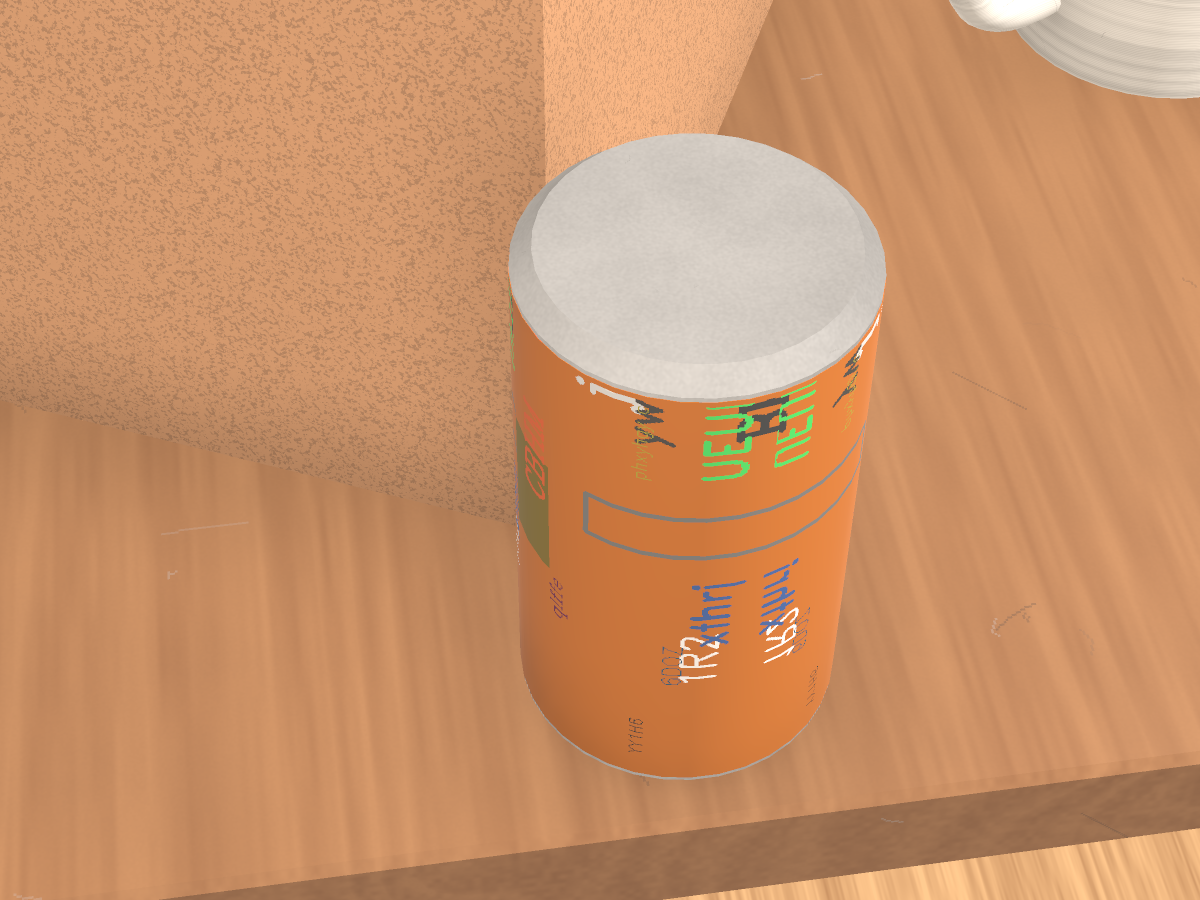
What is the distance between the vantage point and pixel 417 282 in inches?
18.24

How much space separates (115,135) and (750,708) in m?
0.17

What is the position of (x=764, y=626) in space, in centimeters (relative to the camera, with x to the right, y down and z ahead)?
(3.1, 3.3, 43.0)

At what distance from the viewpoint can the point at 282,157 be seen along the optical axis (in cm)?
44.8

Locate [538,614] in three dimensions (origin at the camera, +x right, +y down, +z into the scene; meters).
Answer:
(-0.012, 0.032, 0.449)

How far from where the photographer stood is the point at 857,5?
637mm

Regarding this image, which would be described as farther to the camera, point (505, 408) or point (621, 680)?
point (505, 408)

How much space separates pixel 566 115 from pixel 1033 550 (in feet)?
0.50

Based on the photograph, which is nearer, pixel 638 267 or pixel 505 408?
pixel 638 267

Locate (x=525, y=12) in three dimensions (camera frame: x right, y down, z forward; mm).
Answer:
(-13, -77, 403)

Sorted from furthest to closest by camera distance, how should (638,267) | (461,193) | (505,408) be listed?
1. (505,408)
2. (461,193)
3. (638,267)

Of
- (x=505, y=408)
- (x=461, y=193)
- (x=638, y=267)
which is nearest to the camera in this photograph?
(x=638, y=267)

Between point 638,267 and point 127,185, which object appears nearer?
point 638,267

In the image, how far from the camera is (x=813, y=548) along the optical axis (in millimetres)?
421

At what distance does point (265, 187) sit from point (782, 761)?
157 millimetres

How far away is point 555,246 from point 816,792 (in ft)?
0.45

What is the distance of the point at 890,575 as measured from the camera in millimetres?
504

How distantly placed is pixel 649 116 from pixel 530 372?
0.428ft

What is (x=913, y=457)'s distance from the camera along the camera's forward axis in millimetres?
527

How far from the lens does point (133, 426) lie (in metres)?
0.53

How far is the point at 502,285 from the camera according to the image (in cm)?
45.6

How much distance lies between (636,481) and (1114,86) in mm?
274

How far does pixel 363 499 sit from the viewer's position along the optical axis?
0.52 metres
